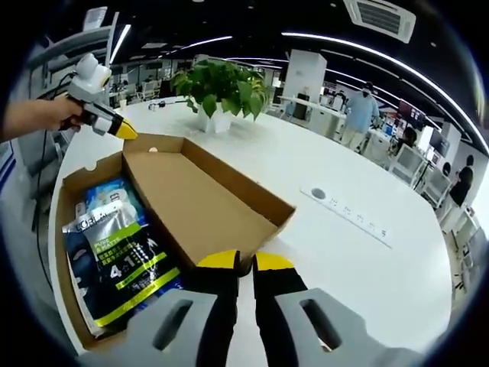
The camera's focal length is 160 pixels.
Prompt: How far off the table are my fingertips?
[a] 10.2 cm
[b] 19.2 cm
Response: [a] 10.2 cm

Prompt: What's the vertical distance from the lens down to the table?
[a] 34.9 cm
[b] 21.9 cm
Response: [b] 21.9 cm

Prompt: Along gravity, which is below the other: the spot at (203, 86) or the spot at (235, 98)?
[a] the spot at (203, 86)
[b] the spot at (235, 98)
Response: [b] the spot at (235, 98)

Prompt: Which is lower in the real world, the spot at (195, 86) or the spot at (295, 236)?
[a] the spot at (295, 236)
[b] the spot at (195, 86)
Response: [a] the spot at (295, 236)

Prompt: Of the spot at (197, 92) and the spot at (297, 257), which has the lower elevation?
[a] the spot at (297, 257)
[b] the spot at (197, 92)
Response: [a] the spot at (297, 257)

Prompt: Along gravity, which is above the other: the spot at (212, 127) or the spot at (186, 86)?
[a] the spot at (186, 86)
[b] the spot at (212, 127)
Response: [a] the spot at (186, 86)

